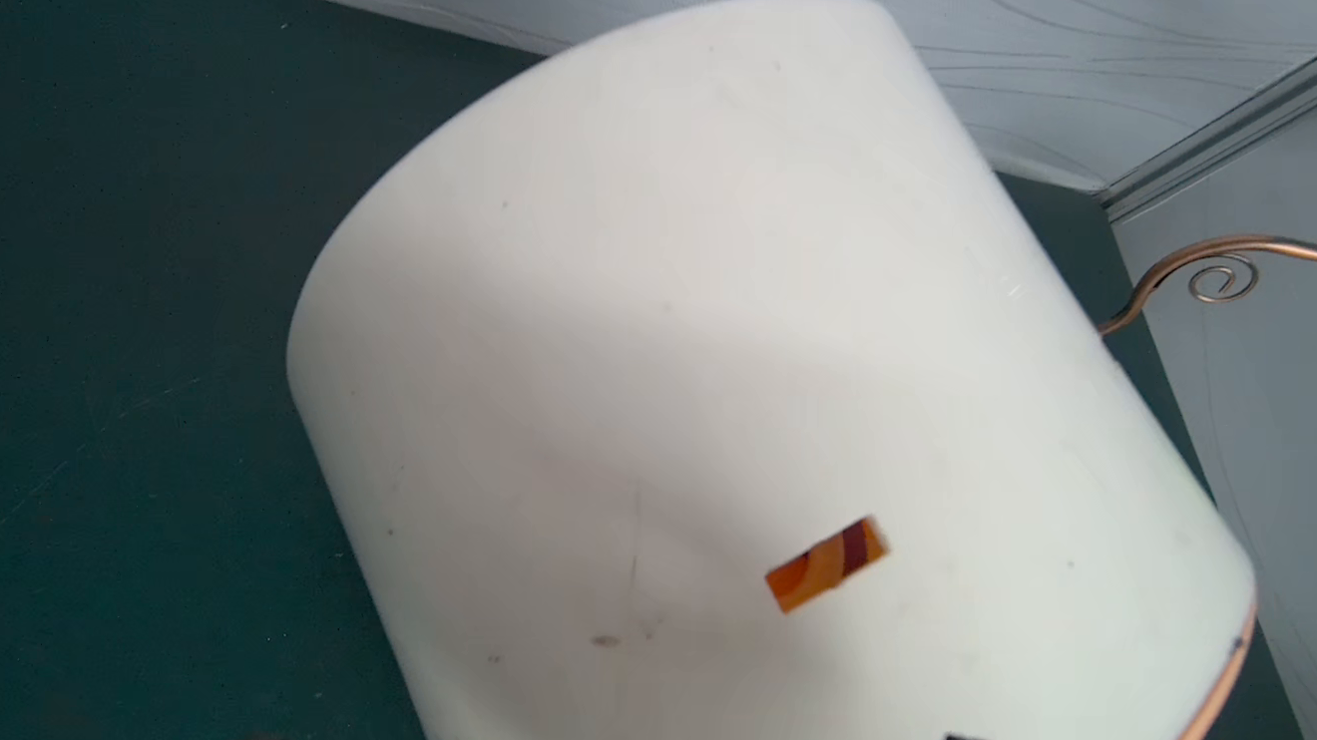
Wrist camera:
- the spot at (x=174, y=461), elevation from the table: 0mm
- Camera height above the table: 331mm
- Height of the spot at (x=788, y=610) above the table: 232mm
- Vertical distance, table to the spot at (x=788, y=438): 236mm
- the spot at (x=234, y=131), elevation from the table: 0mm
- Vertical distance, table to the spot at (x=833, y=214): 243mm
